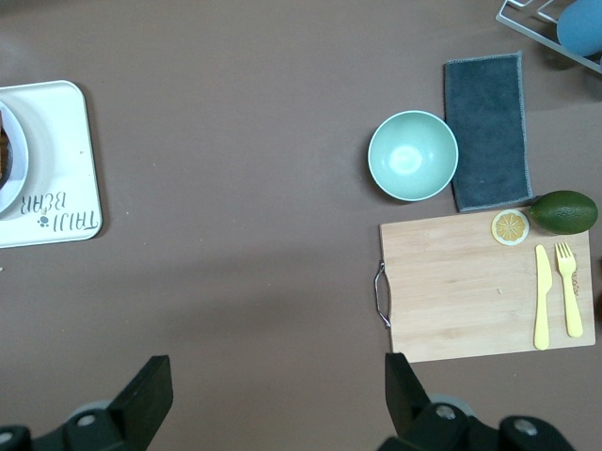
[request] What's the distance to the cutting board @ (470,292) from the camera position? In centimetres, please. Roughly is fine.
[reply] Around 59 cm.
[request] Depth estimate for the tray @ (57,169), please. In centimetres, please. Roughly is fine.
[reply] Around 61 cm.
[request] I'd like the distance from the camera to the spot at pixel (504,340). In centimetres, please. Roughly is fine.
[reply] Around 60 cm.
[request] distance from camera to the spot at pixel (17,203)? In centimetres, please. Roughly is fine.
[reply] Around 62 cm.
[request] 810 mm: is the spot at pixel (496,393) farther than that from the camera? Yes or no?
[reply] No.
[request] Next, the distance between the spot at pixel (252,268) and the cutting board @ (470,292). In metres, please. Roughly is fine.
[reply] Around 0.36 m.
